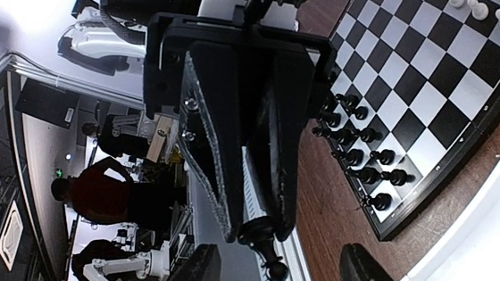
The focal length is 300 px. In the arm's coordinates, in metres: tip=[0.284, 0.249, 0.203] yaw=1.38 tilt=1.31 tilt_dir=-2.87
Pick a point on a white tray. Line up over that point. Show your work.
White tray: at (491, 265)
Spot straight below the gripper: (281, 260)
Error right in the picture ~ -0.006 m (measured in the arm's xy plane; from this camera angle, the point appears right of the landing spot)
Error up in the picture ~ -0.015 m
Picture right, in the arm's axes = (cos(yaw), sin(yaw)) = (cos(1.38), sin(1.38)) = (0.190, 0.982)
Picture up, in the arm's axes = (-sin(yaw), cos(yaw)) = (-0.982, 0.190)
Move = error right * picture right + error up * picture up = -0.006 * (0.190, 0.982) + (-0.015) * (-0.982, 0.190) = (0.014, -0.009) m
Target = tip + move = (0.284, 0.249) + (0.014, -0.009) = (0.298, 0.240) m
Length of the move = sqrt(0.014**2 + (-0.009)**2) = 0.017 m
Lined up to begin with (within 0.02 m)? 0.017 < 0.02, so yes
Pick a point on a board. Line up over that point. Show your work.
Board: at (436, 73)
Spot straight below the gripper: (281, 260)
Error right in the picture ~ 0.002 m
Error up in the picture ~ 0.156 m
Picture right, in the arm's axes = (cos(yaw), sin(yaw)) = (cos(1.38), sin(1.38)) = (0.190, 0.982)
Picture up, in the arm's axes = (-sin(yaw), cos(yaw)) = (-0.982, 0.190)
Move = error right * picture right + error up * picture up = 0.002 * (0.190, 0.982) + 0.156 * (-0.982, 0.190) = (-0.153, 0.032) m
Target = tip + move = (0.284, 0.249) + (-0.153, 0.032) = (0.131, 0.281) m
Length of the move = sqrt((-0.153)**2 + 0.032**2) = 0.156 m
Lined up to begin with (within 0.02 m)? 0.156 >= 0.02, so no
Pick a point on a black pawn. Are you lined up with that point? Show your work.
Black pawn: at (354, 156)
Spot straight below the gripper: (281, 260)
Error right in the picture ~ -0.119 m (measured in the arm's xy plane; from this camera angle, the point appears right of the landing spot)
Error up in the picture ~ 0.128 m
Picture right, in the arm's axes = (cos(yaw), sin(yaw)) = (cos(1.38), sin(1.38)) = (0.190, 0.982)
Picture up, in the arm's axes = (-sin(yaw), cos(yaw)) = (-0.982, 0.190)
Move = error right * picture right + error up * picture up = -0.119 * (0.190, 0.982) + 0.128 * (-0.982, 0.190) = (-0.148, -0.093) m
Target = tip + move = (0.284, 0.249) + (-0.148, -0.093) = (0.136, 0.156) m
Length of the move = sqrt((-0.148)**2 + (-0.093)**2) = 0.175 m
Lined up (within 0.02 m)? 0.175 >= 0.02, so no
